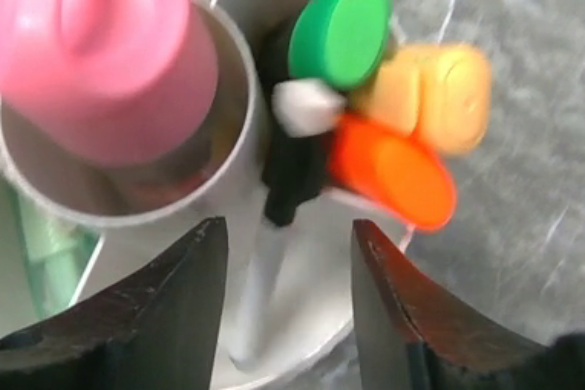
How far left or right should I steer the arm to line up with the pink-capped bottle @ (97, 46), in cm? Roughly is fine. 3 centimeters to the left.
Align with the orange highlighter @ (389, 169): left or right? Right.
